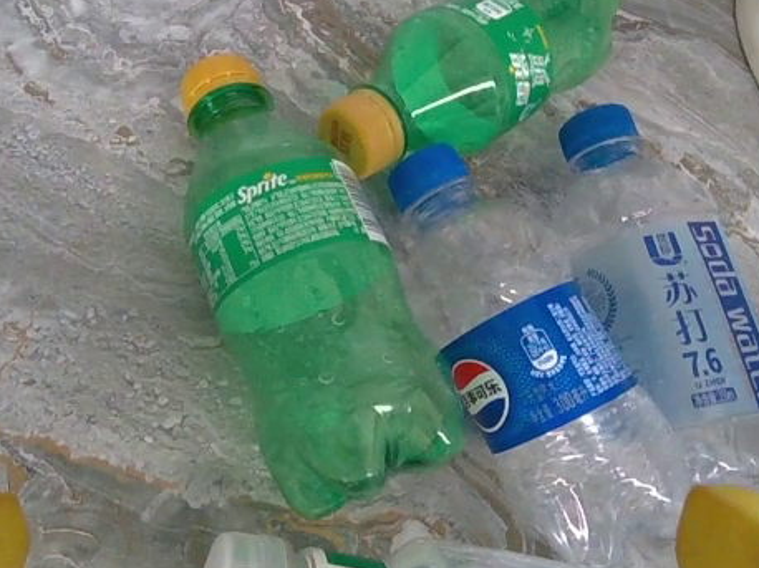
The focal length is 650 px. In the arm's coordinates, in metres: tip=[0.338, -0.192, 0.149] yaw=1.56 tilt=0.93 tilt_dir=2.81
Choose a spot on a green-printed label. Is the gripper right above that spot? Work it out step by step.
Green-printed label: at (292, 206)
Where the gripper would land: (212, 546)
Error right in the picture ≈ 0.011 m
Error up in the picture ≈ 0.092 m
Picture right, in the arm's axes = (cos(yaw), sin(yaw)) = (cos(1.56), sin(1.56)) = (0.011, 1.000)
Picture up, in the arm's axes = (-sin(yaw), cos(yaw)) = (-1.000, 0.011)
Move = error right × picture right + error up × picture up = 0.011 × (0.011, 1.000) + 0.092 × (-1.000, 0.011) = (-0.092, 0.012) m
Goal = tip + move = (0.338, -0.192) + (-0.092, 0.012) = (0.246, -0.180) m
Length of the move = √((-0.092)² + 0.012²) = 0.093 m
Lined up (within 0.02 m)? 0.093 ≥ 0.02, so no
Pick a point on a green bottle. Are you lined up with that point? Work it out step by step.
Green bottle: at (355, 398)
Where the gripper would land: (212, 546)
Error right in the picture ≈ 0.030 m
Error up in the picture ≈ 0.036 m
Picture right, in the arm's axes = (cos(yaw), sin(yaw)) = (cos(1.56), sin(1.56)) = (0.011, 1.000)
Picture up, in the arm's axes = (-sin(yaw), cos(yaw)) = (-1.000, 0.011)
Move = error right × picture right + error up × picture up = 0.030 × (0.011, 1.000) + 0.036 × (-1.000, 0.011) = (-0.036, 0.030) m
Goal = tip + move = (0.338, -0.192) + (-0.036, 0.030) = (0.302, -0.162) m
Length of the move = √((-0.036)² + 0.030²) = 0.047 m
Lined up (within 0.02 m)? 0.047 ≥ 0.02, so no
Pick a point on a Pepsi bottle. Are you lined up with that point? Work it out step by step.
Pepsi bottle: at (590, 464)
Where the gripper would land: (212, 546)
Error right in the picture ≈ 0.115 m
Error up in the picture ≈ 0.024 m
Picture right, in the arm's axes = (cos(yaw), sin(yaw)) = (cos(1.56), sin(1.56)) = (0.011, 1.000)
Picture up, in the arm's axes = (-sin(yaw), cos(yaw)) = (-1.000, 0.011)
Move = error right × picture right + error up × picture up = 0.115 × (0.011, 1.000) + 0.024 × (-1.000, 0.011) = (-0.023, 0.115) m
Goal = tip + move = (0.338, -0.192) + (-0.023, 0.115) = (0.315, -0.077) m
Length of the move = √((-0.023)² + 0.115²) = 0.117 m
Lined up (within 0.02 m)? 0.117 ≥ 0.02, so no
